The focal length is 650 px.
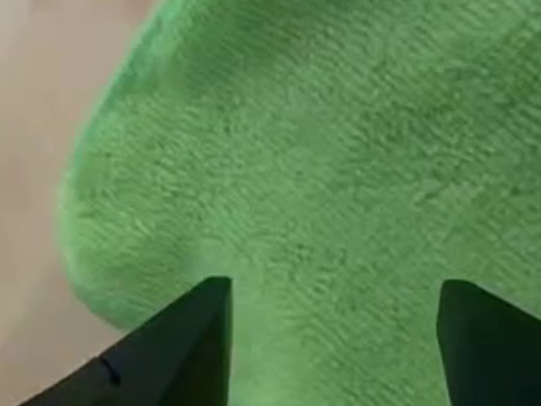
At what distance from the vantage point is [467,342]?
93 millimetres

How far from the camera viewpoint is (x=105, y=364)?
0.237 ft

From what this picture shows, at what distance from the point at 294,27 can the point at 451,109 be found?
0.03 metres

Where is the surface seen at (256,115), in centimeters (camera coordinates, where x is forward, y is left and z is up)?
(12.9, 0.3, 1.7)

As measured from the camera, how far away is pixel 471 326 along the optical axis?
0.09 meters

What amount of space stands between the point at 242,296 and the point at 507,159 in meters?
0.06

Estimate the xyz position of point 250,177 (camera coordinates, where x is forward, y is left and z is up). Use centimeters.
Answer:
(13.0, 0.4, 0.5)

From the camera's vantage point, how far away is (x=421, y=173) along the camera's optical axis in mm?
117

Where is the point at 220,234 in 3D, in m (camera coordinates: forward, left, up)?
(0.135, 0.010, -0.006)

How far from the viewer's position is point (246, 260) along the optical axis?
5.24 inches

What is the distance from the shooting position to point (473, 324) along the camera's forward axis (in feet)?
0.30

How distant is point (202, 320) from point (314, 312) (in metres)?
0.04

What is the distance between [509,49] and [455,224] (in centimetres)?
3.1

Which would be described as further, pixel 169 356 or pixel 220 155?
pixel 220 155

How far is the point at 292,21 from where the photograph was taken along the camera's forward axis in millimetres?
120

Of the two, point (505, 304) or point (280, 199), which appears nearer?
point (505, 304)

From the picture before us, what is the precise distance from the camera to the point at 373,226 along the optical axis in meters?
0.12

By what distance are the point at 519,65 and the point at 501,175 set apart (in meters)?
0.02

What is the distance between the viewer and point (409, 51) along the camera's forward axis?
0.11m

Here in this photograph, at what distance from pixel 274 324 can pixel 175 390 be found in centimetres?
6.4

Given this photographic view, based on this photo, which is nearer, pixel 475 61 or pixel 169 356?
pixel 169 356
